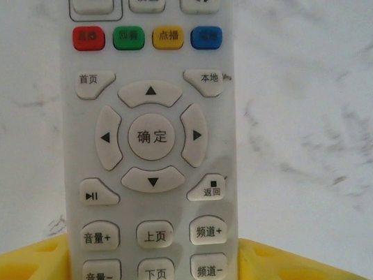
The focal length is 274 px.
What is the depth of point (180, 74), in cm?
7.3
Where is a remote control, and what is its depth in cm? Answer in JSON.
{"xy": [151, 175], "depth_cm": 7.2}
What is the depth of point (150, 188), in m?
0.072
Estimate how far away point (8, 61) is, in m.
0.151
